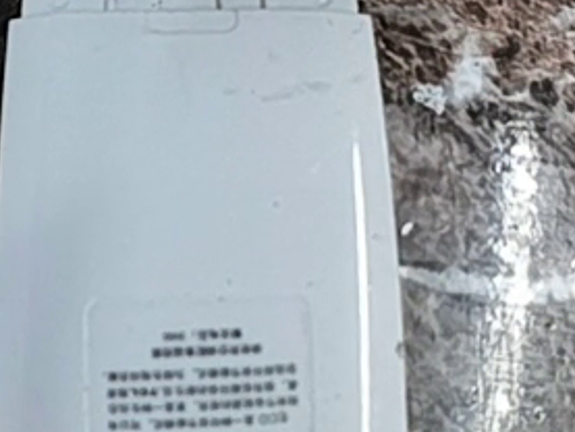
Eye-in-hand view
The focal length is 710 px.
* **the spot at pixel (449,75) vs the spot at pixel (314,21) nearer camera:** The spot at pixel (314,21)
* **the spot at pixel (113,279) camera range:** 0.088 m
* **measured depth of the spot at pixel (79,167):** 0.091 m
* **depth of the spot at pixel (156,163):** 0.093 m
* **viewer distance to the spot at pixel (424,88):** 0.121 m
